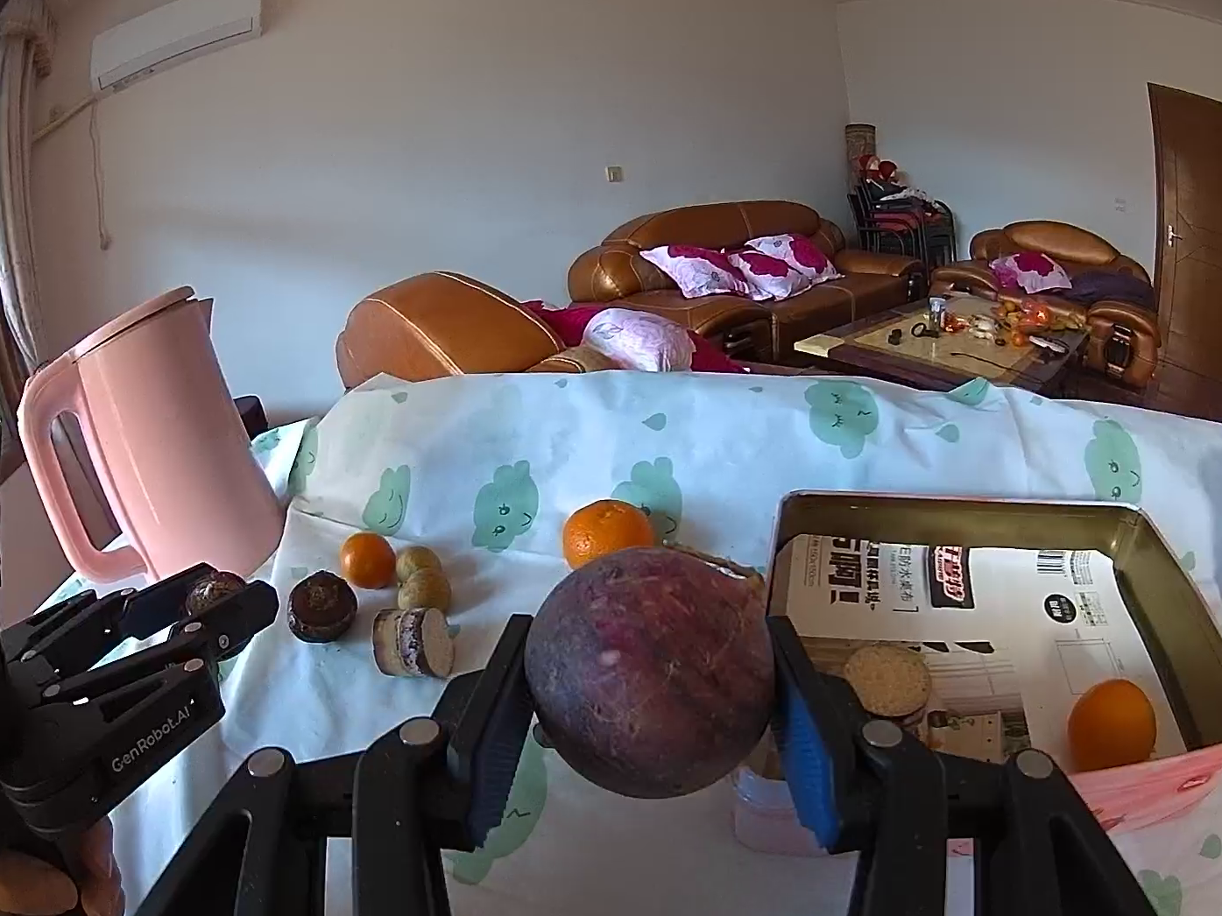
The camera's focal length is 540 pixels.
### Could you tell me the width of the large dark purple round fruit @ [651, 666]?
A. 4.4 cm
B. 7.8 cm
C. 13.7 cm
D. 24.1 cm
A

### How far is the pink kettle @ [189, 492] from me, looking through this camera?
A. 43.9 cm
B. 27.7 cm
B

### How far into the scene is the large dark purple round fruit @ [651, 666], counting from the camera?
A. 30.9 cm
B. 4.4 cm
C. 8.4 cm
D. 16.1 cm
C

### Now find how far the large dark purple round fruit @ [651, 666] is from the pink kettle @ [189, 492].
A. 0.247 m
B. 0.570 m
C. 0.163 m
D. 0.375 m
D

